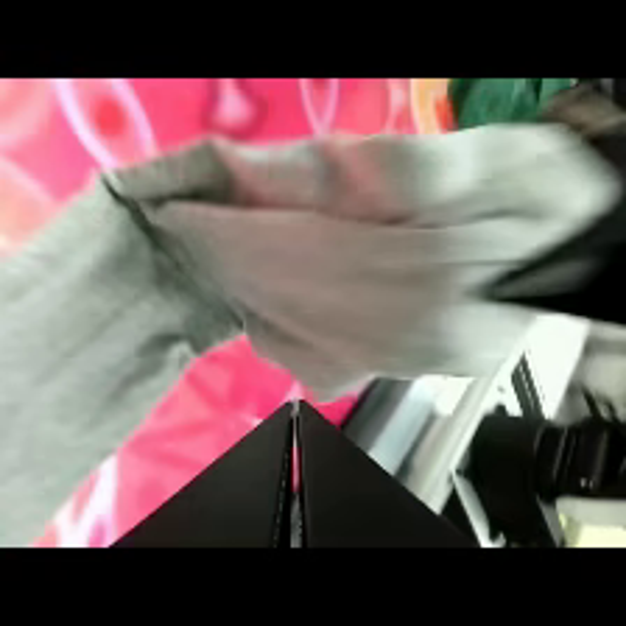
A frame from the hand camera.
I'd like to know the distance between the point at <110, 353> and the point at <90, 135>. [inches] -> Around 5.0 in.
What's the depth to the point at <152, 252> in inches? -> Its depth is about 15.8 in.
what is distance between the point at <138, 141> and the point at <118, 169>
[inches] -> Roughly 1.1 in in a straight line.
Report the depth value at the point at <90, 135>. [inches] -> The depth is 15.1 in.
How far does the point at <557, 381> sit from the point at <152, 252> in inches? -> Looks like 27.5 in.
